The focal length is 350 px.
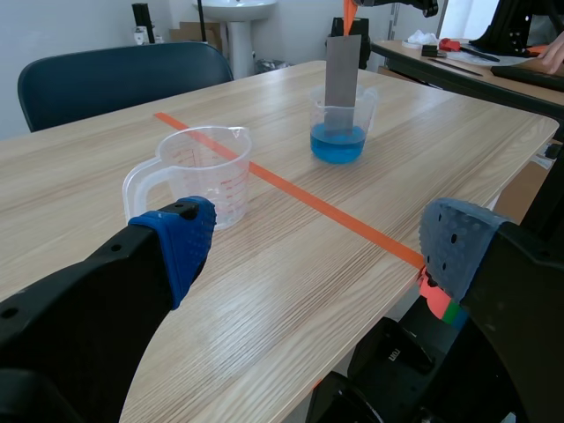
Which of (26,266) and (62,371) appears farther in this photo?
(26,266)

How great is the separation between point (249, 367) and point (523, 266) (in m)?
0.21

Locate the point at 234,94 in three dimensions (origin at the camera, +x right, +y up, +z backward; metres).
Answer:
(-0.105, 0.258, -0.725)

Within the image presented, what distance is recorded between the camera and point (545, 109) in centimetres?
66.6

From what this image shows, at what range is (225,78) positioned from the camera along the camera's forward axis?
31.86 inches

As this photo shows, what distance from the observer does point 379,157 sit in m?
0.51

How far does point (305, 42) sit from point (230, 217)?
2.58 metres

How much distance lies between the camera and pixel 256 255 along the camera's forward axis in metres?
0.34

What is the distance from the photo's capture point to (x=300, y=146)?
1.766 ft

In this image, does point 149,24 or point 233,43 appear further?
point 233,43

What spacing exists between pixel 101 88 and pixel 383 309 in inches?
27.47

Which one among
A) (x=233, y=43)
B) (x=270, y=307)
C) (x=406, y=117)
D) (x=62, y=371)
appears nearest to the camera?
(x=62, y=371)

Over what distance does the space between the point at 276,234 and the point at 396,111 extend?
43.1 centimetres

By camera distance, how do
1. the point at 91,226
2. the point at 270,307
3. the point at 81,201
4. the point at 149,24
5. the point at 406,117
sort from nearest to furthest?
the point at 270,307
the point at 91,226
the point at 81,201
the point at 406,117
the point at 149,24

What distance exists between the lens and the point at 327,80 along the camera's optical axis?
0.44m

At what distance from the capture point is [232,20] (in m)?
2.30

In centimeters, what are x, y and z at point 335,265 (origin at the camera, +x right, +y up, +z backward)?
(4.9, -4.6, -33.6)

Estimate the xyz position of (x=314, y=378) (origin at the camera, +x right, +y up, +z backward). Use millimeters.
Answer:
(21, -114, -245)

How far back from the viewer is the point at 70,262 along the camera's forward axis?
0.33 metres

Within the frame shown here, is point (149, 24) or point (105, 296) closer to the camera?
point (105, 296)

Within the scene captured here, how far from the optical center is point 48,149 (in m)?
0.52

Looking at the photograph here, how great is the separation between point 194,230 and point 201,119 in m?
0.55

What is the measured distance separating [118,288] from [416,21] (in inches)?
115.12
